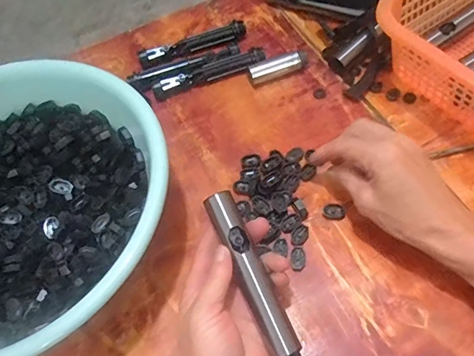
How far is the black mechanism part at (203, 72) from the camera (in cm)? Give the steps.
Edge pixels: (153, 93), (264, 53)
True span ~ 14.7 cm
Apparent span = sqrt((264 - 153)**2 + (93 - 53)**2) = 118 px
Focal length ~ 430 px
Distance = focal length * true span / apparent span = 430 * 14.7 / 118 = 53.6 cm
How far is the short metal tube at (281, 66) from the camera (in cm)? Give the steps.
Edge pixels: (249, 77), (306, 56)
True span ~ 7.6 cm
Apparent span = sqrt((306 - 249)**2 + (77 - 56)**2) = 61 px
Distance = focal length * true span / apparent span = 430 * 7.6 / 61 = 53.6 cm
